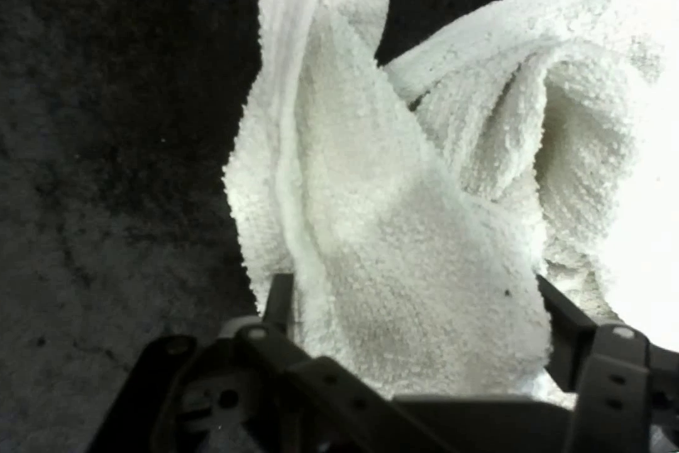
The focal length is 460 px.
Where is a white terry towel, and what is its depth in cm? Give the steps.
Location: (412, 206)
Edges: (227, 197), (640, 197)
Size in the image = 640 - 227 = 413 px
True size ≈ 13.6 cm
Depth = focal length * true size / size in the image = 460 * 13.6 / 413 = 15.1 cm
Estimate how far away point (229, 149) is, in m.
0.166
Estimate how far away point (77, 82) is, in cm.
15.0
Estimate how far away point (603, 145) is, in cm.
13.9
